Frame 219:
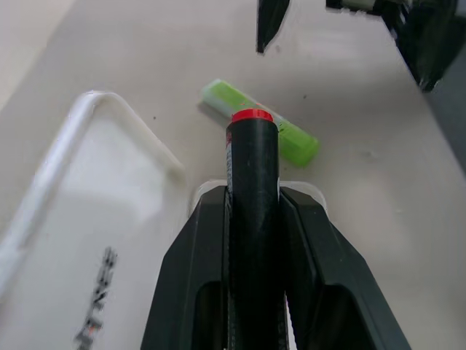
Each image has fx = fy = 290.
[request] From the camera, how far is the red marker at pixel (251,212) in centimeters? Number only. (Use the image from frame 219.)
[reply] 8.4
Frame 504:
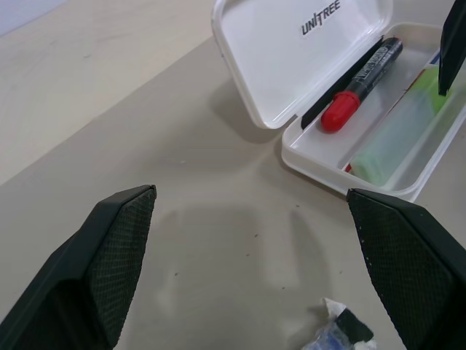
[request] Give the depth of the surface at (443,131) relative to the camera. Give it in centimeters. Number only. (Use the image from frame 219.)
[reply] 22.8
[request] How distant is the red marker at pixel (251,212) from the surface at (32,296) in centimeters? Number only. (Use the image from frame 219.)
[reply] 7.1
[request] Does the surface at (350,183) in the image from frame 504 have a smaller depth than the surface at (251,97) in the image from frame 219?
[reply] Yes.
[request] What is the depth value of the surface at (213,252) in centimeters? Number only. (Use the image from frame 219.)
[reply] 6.2
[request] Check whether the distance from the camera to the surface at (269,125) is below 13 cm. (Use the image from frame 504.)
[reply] No.
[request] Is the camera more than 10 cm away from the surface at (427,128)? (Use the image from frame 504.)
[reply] Yes.
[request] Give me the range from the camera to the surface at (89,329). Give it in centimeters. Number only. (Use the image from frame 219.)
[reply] 10.0
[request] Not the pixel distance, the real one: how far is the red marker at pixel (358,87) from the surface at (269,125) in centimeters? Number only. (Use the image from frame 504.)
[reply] 7.9
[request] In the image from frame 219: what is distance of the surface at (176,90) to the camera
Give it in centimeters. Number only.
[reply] 25.9
